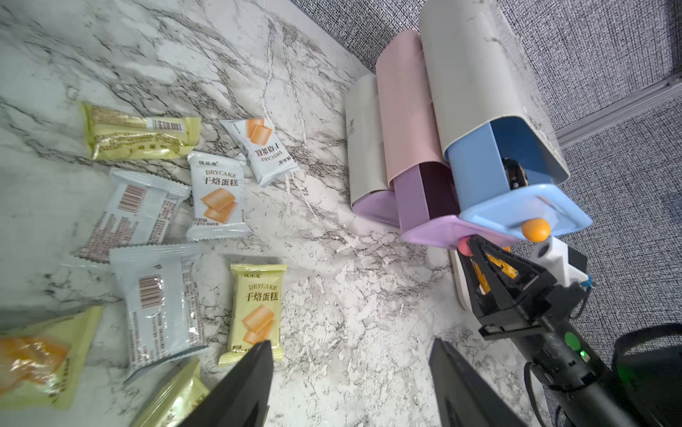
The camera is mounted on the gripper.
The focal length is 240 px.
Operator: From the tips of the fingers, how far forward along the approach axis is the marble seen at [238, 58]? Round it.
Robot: Around 12 in
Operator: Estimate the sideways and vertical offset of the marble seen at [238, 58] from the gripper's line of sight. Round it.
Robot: Left: 6 in, then up: 5 in
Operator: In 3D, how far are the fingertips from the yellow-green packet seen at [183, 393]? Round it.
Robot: Around 6 in
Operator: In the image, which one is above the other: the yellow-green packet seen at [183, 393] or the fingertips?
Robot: The fingertips
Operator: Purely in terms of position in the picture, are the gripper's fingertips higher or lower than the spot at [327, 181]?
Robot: Lower
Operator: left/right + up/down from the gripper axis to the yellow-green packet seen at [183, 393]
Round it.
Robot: Left: 4 in, then down: 3 in
